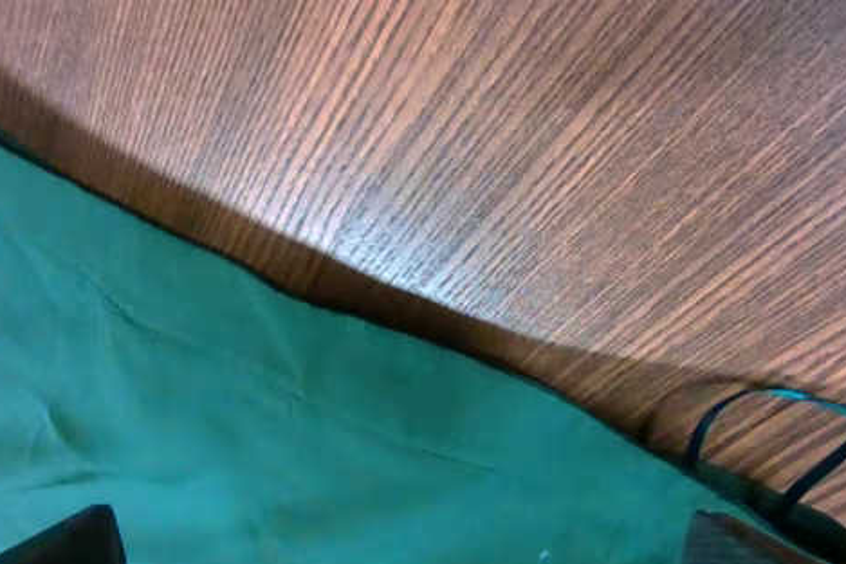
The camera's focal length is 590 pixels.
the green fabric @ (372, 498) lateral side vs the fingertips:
left
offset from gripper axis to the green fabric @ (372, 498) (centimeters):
left by 1.6 and down by 7.4
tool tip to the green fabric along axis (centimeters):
9.3
